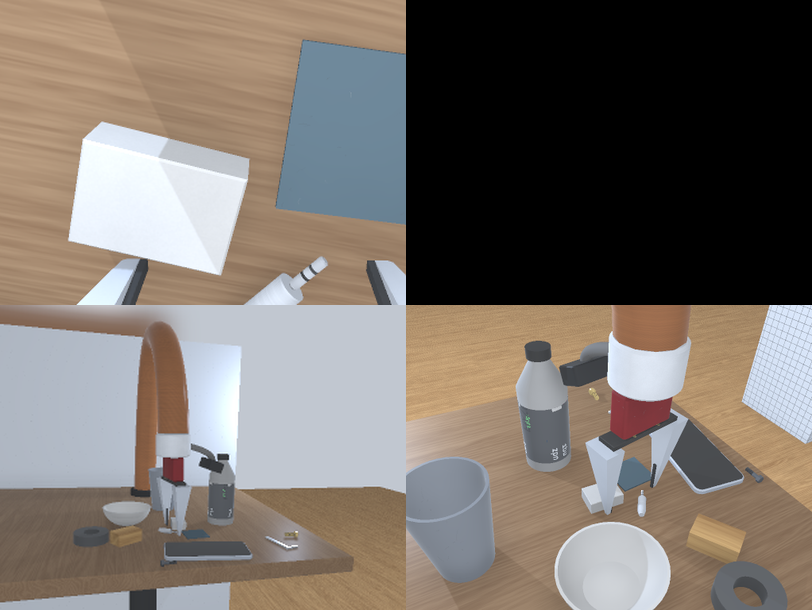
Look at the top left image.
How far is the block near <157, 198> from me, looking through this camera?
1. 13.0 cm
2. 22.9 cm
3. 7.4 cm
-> 1.
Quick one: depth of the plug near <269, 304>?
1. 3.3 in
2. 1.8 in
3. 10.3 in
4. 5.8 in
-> 4.
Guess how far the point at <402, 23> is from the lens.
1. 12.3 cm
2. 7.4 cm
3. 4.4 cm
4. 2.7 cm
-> 1.
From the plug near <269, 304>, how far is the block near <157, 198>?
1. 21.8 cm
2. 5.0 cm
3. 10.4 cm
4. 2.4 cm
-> 2.
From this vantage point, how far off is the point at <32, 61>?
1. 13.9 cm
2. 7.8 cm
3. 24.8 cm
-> 1.
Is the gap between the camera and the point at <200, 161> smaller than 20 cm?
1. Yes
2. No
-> 1.
